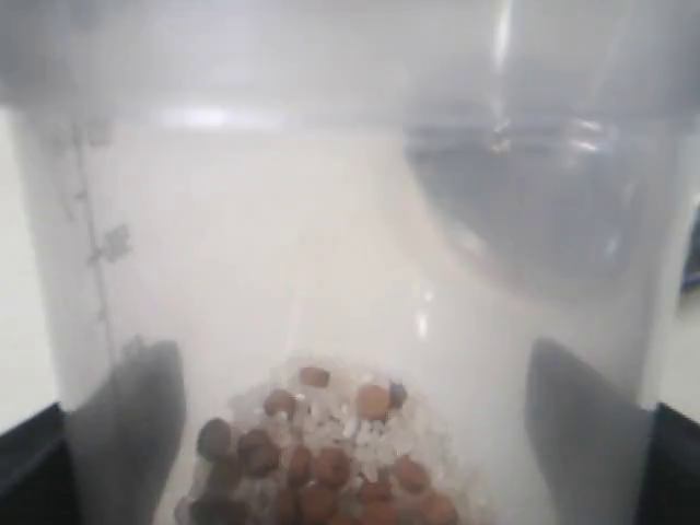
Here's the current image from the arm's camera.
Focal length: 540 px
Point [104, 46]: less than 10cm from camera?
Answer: no
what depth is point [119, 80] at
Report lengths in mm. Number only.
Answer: 319
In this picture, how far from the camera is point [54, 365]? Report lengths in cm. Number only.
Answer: 29.6
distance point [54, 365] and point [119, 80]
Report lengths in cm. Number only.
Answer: 16.6
